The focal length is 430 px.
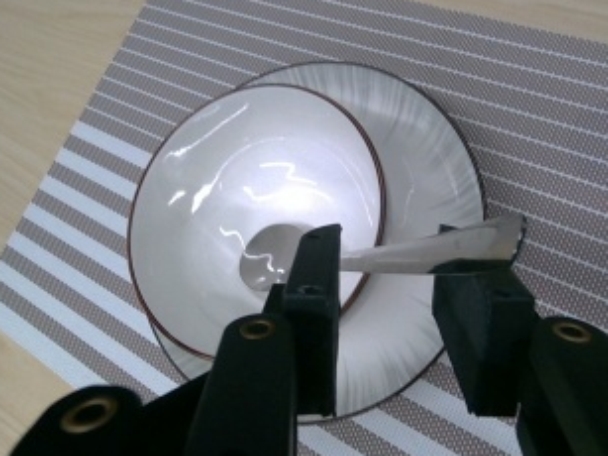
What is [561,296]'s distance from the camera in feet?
0.62

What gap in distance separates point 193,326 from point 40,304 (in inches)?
6.92

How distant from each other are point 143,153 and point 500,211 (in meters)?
0.23

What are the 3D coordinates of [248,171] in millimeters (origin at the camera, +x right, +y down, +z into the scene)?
(-26, -27, 213)

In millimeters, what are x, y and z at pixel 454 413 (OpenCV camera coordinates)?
(71, 87, 196)

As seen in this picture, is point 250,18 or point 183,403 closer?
point 183,403

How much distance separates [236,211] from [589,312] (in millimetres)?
174

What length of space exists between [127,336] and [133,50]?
8.15 inches

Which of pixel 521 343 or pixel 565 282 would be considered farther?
pixel 565 282

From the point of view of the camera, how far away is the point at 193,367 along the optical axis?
220 millimetres

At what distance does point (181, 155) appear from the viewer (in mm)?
201

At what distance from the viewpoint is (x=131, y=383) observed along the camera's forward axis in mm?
263

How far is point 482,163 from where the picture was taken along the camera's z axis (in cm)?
21.8

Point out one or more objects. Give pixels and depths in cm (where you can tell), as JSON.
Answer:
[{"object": "white bowl", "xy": [214, 177], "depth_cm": 21.0}, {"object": "metal spoon", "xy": [412, 250]}, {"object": "white plate", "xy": [428, 139], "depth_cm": 21.1}]

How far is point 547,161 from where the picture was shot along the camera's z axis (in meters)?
0.21

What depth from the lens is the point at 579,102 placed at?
0.21 metres

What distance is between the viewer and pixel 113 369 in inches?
10.65

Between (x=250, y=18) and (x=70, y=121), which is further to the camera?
(x=70, y=121)
